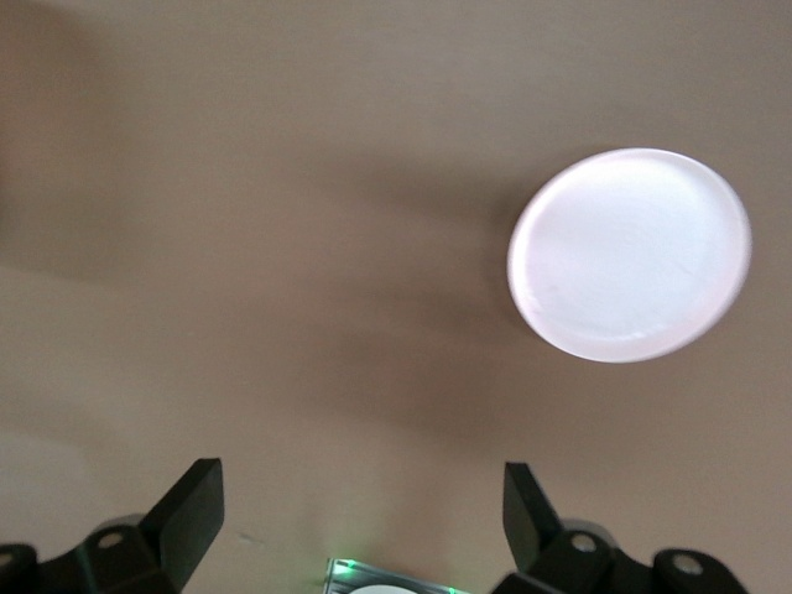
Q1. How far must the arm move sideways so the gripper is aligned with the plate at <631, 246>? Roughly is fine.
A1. Right by 21 centimetres.

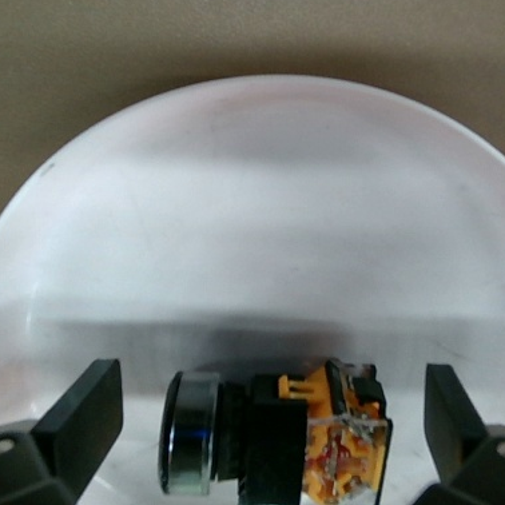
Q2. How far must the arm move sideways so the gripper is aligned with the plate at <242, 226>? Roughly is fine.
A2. Left by 1 centimetre.

